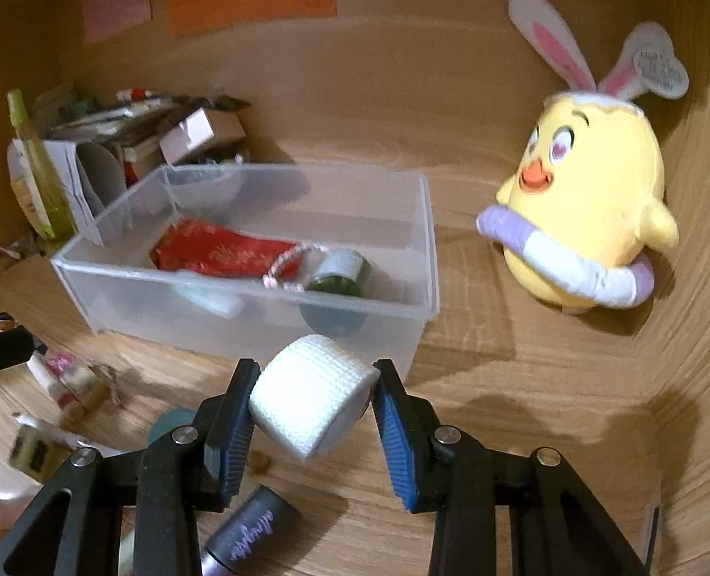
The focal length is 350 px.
Estimate, in the real 3D scene, the distance from the spot at pixel (x=393, y=61) to the spot at pixel (x=154, y=155). Give it in centimetres.

28.2

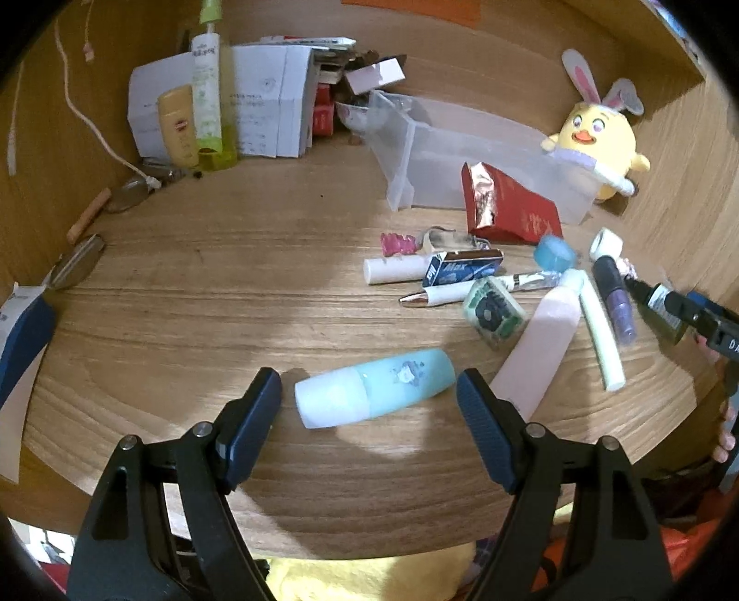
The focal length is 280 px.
Estimate, in the real 3D scene, the distance from the spot at pixel (x=323, y=425) to the spot at pixel (x=466, y=289). Give it in centimetres.

11.2

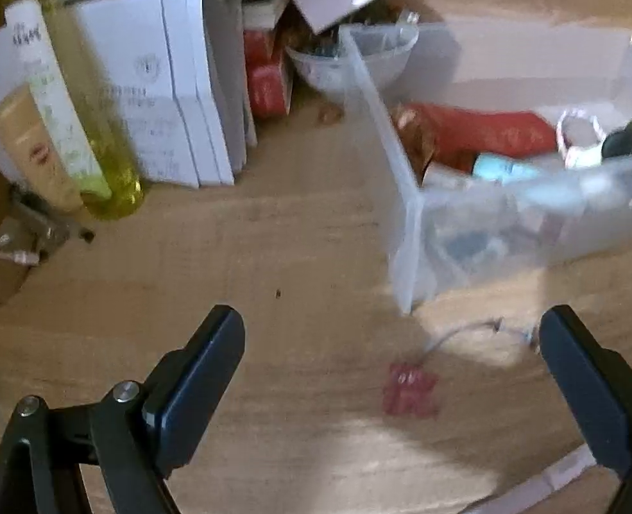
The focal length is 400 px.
Estimate, in the real 3D scene, the distance from the spot at pixel (x=481, y=436) to the spot at pixel (x=249, y=2). Give it in centimetres.

27.4

